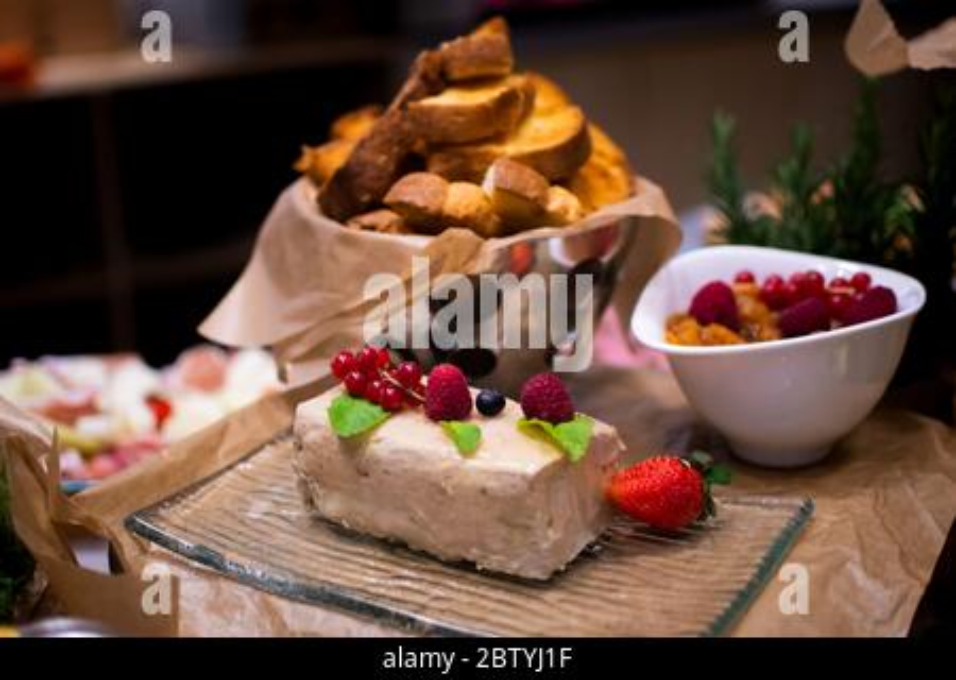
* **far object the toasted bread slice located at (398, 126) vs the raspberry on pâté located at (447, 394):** the toasted bread slice
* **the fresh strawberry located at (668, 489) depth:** 75.2 centimetres
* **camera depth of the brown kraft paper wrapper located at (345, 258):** 85.5 centimetres
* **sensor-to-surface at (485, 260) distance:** 82.1 centimetres
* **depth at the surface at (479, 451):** 73.5 centimetres
